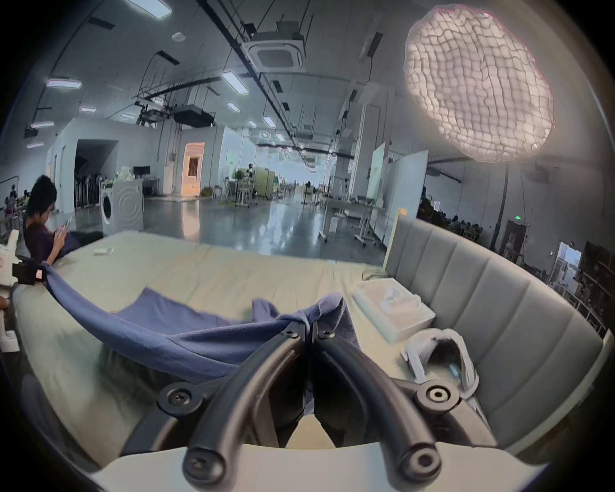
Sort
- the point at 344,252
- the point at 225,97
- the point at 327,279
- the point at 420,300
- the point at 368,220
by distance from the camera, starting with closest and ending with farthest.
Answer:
the point at 420,300, the point at 327,279, the point at 344,252, the point at 368,220, the point at 225,97

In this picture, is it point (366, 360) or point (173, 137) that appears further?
point (173, 137)

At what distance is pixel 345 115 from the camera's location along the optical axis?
5.783 m

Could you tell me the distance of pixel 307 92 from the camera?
5.242 meters

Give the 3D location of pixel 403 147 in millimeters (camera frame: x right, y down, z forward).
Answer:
(3449, -3528, 5350)

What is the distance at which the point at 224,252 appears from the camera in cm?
95.3

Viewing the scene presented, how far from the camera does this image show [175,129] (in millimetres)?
5099

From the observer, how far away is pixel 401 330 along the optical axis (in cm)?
47.6

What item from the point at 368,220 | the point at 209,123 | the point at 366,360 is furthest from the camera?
the point at 209,123

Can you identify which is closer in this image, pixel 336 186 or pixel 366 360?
pixel 366 360

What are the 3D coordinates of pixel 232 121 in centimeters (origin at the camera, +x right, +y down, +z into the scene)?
(-308.5, -514.7, 601.6)

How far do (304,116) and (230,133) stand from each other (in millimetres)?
3105

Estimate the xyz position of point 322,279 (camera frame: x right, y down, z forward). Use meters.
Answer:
(0.071, 0.155, 0.842)

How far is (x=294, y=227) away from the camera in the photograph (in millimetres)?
3817

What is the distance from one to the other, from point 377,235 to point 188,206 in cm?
517.6

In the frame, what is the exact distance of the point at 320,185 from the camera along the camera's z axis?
272.56 inches

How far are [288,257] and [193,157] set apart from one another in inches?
300.17

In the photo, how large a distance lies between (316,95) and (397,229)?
7137 millimetres

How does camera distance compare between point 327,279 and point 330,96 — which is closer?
point 327,279

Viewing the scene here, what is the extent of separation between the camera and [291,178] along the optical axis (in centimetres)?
696.0

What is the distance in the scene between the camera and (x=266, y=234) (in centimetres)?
314.8

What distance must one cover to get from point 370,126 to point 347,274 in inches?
239.31

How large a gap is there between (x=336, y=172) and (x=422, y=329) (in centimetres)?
697.7
